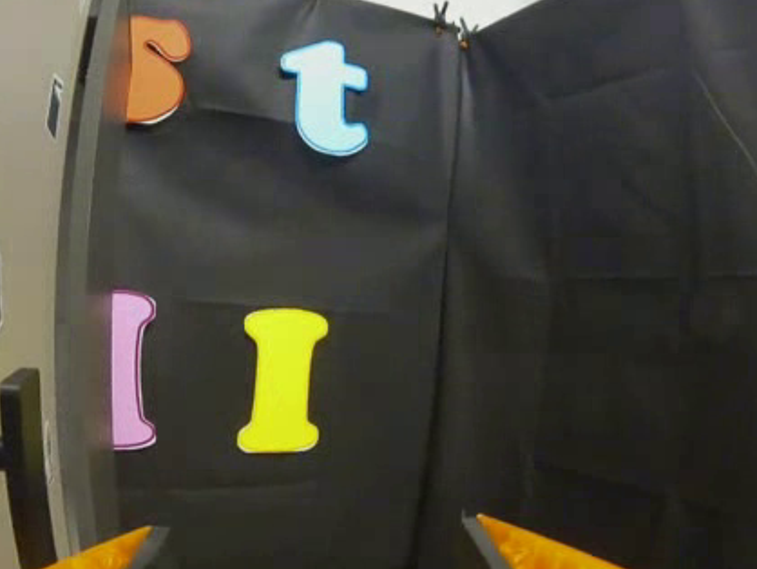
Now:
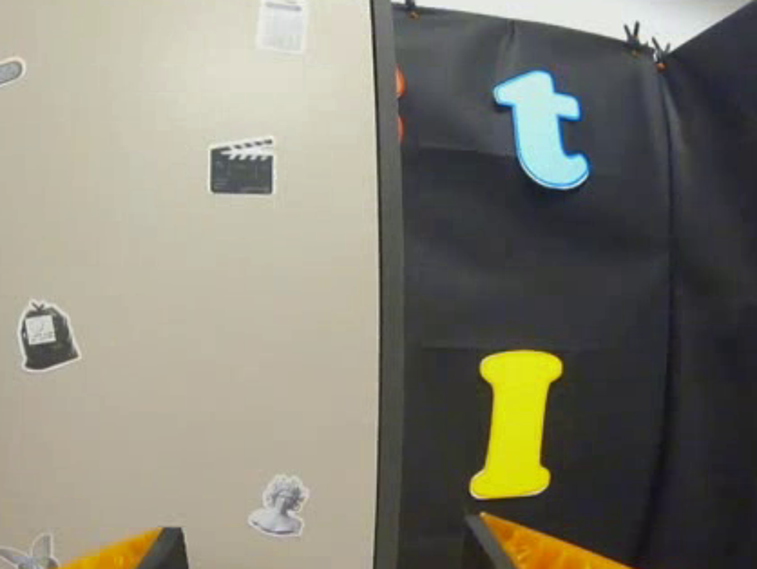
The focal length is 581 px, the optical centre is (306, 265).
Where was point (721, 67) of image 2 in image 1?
[519, 50]
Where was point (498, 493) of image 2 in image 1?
[266, 448]
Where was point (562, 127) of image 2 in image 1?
[346, 97]
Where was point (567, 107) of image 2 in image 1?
[355, 78]
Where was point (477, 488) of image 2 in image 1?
[244, 442]
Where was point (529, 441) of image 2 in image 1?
[296, 398]
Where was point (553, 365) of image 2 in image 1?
[319, 324]
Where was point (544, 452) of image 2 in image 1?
[311, 409]
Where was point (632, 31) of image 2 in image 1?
[440, 10]
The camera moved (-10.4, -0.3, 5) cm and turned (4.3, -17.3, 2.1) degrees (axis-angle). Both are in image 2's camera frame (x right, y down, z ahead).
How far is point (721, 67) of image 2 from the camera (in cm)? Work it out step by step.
In image 1: (519, 50)
Lens distortion: too large to triangulate
Estimated depth ≈ 93.4 cm
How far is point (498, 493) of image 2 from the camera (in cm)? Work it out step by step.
In image 1: (266, 448)
Lens distortion: too large to triangulate
Estimated depth ≈ 98.8 cm
